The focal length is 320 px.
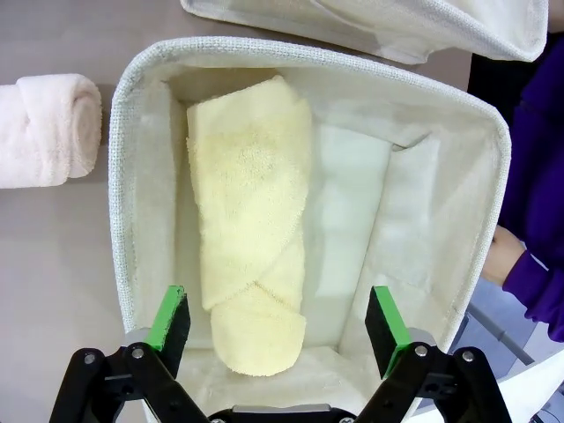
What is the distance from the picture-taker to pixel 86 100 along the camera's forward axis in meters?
0.164

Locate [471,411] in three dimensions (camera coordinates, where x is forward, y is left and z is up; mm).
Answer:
(69, -55, -57)

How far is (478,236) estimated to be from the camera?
0.625 ft

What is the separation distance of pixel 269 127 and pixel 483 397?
0.487 ft

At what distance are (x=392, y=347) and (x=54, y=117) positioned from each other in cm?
19.9

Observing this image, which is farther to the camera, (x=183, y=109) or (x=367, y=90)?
(x=183, y=109)

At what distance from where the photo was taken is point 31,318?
0.240 metres

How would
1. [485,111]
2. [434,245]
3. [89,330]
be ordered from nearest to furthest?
[485,111] < [434,245] < [89,330]

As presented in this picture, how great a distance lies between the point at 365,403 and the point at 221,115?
0.912 feet

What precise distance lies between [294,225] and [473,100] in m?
0.129

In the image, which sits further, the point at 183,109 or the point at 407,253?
the point at 407,253

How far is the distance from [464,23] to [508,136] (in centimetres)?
8.0

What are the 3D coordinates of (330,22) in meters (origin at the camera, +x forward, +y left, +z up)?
(0.204, -0.036, 0.145)

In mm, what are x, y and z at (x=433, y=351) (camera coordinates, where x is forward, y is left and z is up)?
(93, -51, -45)

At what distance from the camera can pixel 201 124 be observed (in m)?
0.170

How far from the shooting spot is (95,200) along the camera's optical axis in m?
0.224

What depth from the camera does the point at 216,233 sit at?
193 mm

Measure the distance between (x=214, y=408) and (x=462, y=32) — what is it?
1.037 ft

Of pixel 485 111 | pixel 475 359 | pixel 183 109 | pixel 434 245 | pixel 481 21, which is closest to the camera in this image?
pixel 475 359

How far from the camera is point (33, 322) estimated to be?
24.2 centimetres

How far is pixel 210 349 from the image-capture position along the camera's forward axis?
292 millimetres

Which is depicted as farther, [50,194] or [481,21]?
[50,194]

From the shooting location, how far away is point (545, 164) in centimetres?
30.7
